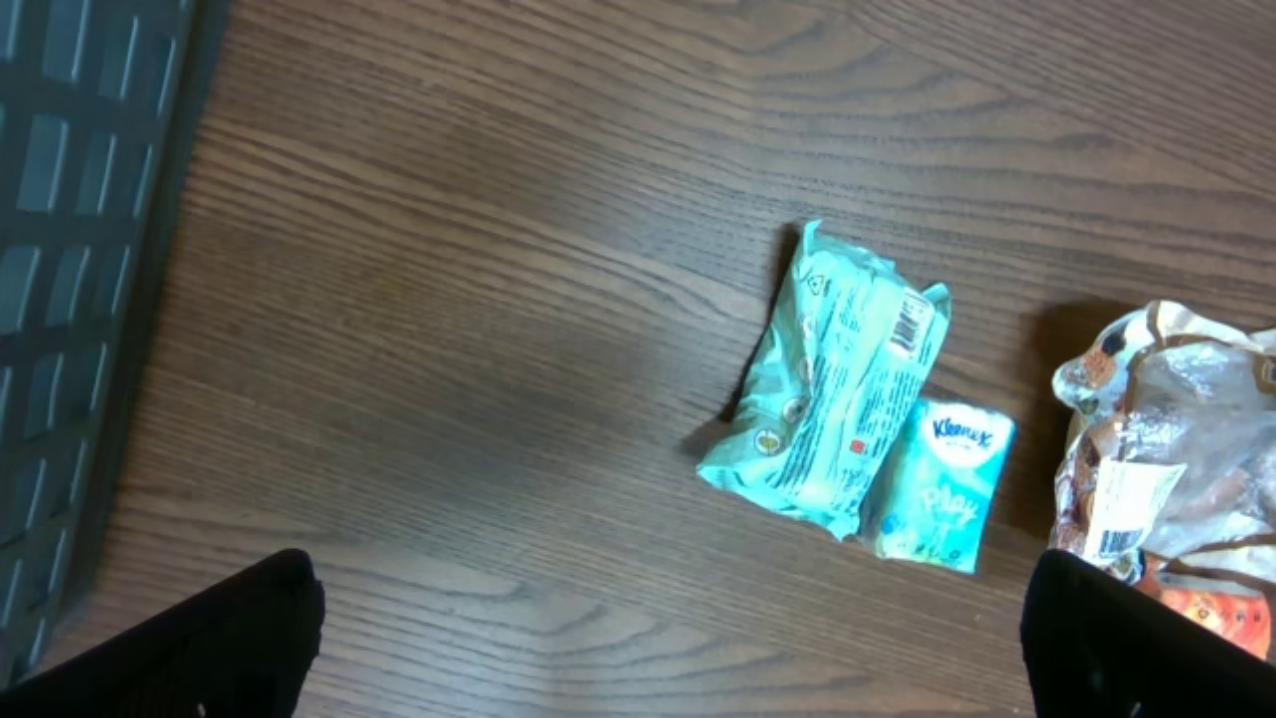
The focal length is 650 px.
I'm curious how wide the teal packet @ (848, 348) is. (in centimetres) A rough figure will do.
7 cm
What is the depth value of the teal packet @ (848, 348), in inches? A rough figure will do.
11 in
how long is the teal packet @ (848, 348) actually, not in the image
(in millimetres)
119 mm
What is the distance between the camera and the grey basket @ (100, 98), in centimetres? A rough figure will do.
19 cm
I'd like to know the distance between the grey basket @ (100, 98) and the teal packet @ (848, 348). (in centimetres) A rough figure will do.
27 cm
